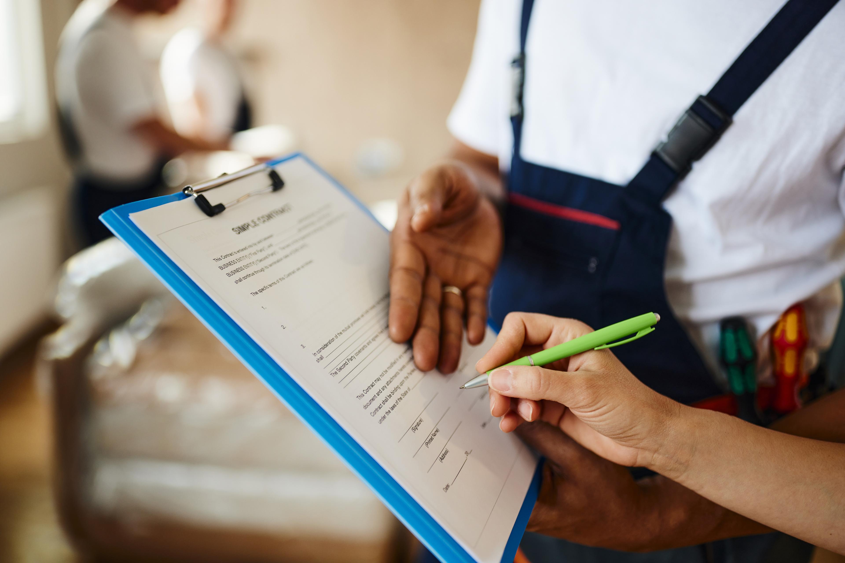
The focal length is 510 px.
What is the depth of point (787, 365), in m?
0.632
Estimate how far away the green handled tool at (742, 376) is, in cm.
63.3
